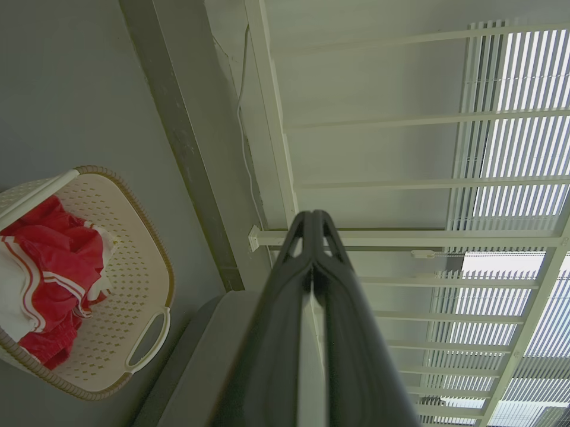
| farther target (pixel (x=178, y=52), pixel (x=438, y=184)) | pixel (x=438, y=184) |
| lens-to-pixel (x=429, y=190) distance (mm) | 991 |
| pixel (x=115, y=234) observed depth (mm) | 485 |
